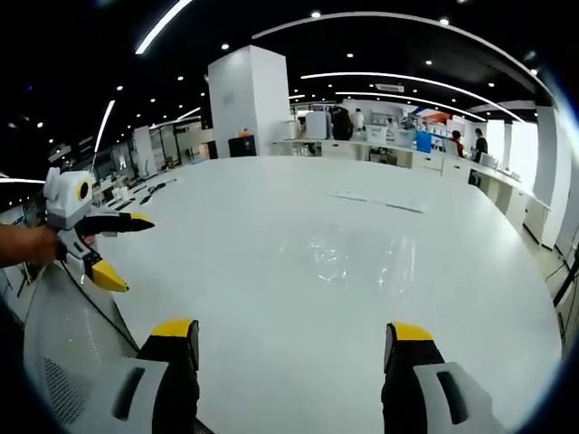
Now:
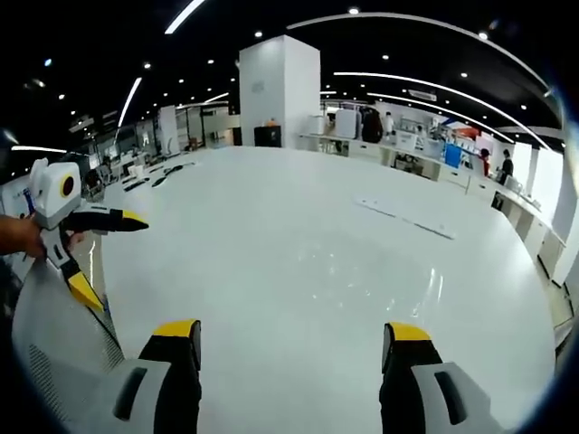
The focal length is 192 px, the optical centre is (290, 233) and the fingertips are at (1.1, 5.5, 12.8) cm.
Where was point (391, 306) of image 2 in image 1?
[376, 285]
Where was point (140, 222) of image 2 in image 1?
[147, 222]
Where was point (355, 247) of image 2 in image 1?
[334, 232]
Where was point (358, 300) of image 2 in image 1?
[343, 284]
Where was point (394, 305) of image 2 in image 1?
[379, 283]
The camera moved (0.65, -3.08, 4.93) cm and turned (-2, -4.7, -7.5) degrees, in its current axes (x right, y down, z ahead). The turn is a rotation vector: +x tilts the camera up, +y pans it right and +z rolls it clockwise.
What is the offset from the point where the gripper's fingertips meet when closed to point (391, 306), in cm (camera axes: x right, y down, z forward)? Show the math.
Same point in image 1: (376, 285)
Lens distortion: too large to triangulate
Estimated depth ≈ 22.5 cm
Right of the camera ≈ 14.0 cm
Down from the camera ≈ 10.2 cm
From the fingertips = (right, down, depth) - fingertips = (14.0, 10.2, 22.5) - (1.1, 5.5, 12.8) = (12.9, 4.7, 9.7) cm
Would closing now pinch that exact spot? no
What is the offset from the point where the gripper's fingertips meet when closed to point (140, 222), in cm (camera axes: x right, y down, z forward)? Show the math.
Same point in image 1: (147, 222)
Lens distortion: too large to triangulate
Estimated depth ≈ 22.1 cm
Right of the camera ≈ -22.2 cm
Down from the camera ≈ -1.6 cm
From the fingertips = (right, down, depth) - fingertips = (-22.2, -1.6, 22.1) - (1.1, 5.5, 12.8) = (-23.3, -7.1, 9.3) cm
Would closing now pinch that exact spot? no
